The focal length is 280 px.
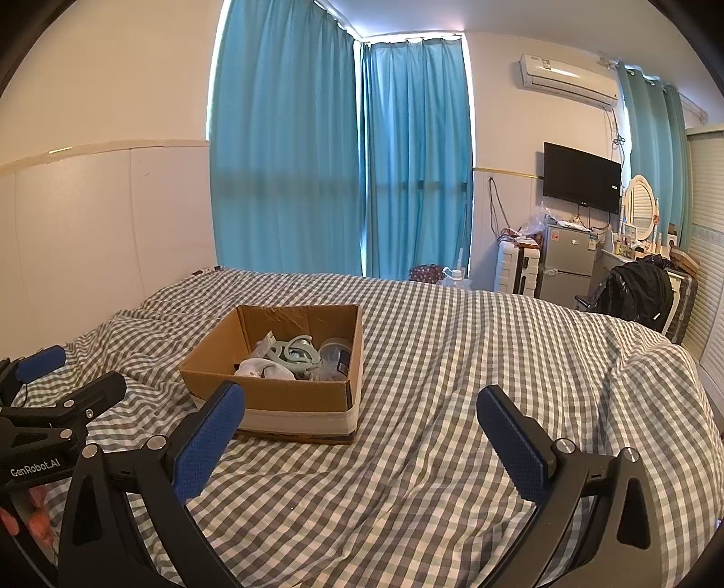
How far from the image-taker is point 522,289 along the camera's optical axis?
5.256 feet

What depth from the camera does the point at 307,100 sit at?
1290 millimetres

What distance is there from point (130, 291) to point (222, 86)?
2.800ft

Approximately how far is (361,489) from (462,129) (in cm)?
237.3

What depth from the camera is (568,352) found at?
402 millimetres

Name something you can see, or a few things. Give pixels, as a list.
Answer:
- clear container (336, 355)

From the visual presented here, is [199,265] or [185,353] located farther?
[199,265]

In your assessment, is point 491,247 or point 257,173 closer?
point 257,173

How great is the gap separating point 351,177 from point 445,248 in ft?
3.16

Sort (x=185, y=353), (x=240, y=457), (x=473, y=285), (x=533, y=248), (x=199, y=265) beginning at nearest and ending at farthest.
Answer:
(x=240, y=457), (x=185, y=353), (x=199, y=265), (x=533, y=248), (x=473, y=285)

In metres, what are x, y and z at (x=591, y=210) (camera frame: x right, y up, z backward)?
(1.762, 0.717, -1.518)

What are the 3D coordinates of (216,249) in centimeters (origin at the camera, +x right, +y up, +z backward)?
(-56.9, 21.1, -96.8)

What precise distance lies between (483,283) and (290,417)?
2123mm

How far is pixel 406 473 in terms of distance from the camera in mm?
243

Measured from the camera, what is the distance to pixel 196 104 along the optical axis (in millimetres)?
656

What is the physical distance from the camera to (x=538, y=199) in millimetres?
1699

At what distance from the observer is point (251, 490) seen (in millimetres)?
230

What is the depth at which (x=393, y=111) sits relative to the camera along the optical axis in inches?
75.79
